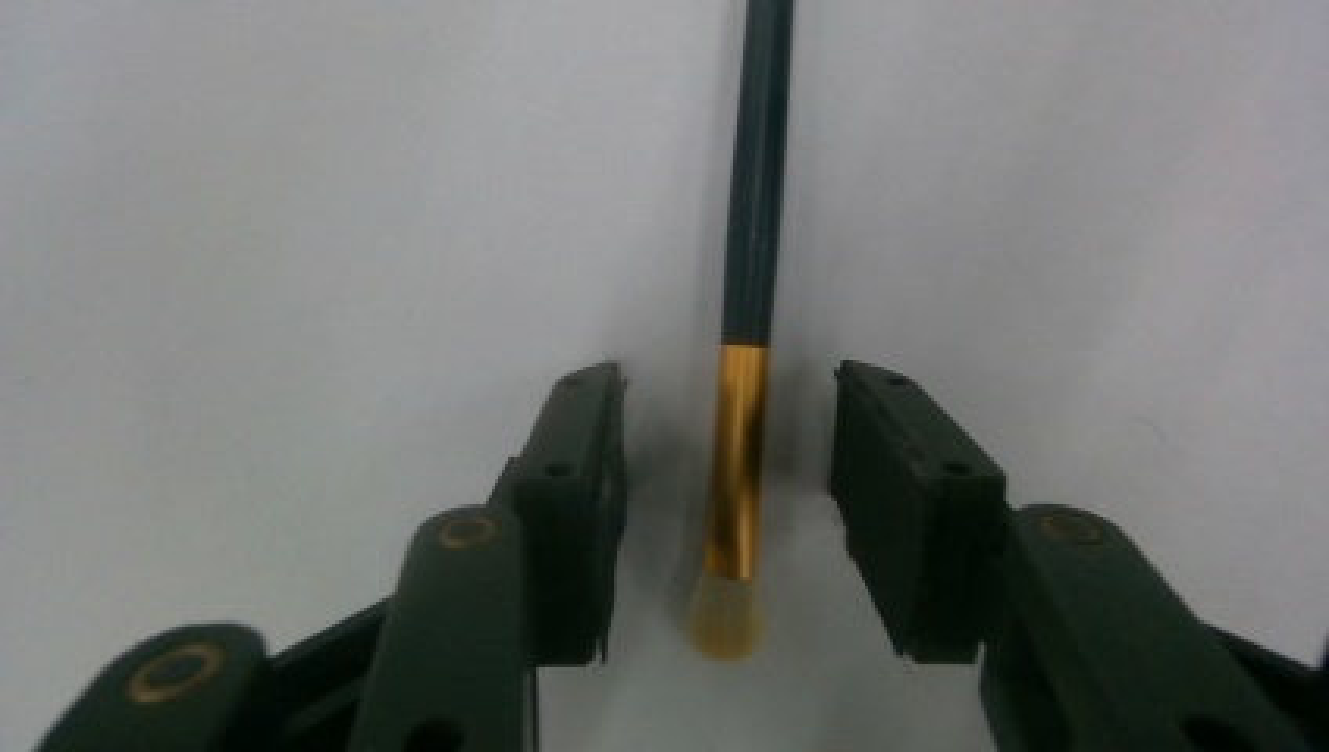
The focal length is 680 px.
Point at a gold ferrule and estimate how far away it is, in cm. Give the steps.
Location: (735, 452)
Edges: (730, 578), (742, 346)
Size in the image = sqrt((742 - 730)**2 + (578 - 346)**2) = 232 px
True size ~ 3.6 cm
Depth = focal length * true size / size in the image = 680 * 3.6 / 232 = 10.6 cm
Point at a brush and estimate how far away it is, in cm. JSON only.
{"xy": [722, 609], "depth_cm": 10.9}
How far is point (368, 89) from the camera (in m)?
0.107
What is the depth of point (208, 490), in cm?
11.1
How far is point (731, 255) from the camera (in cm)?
10.4
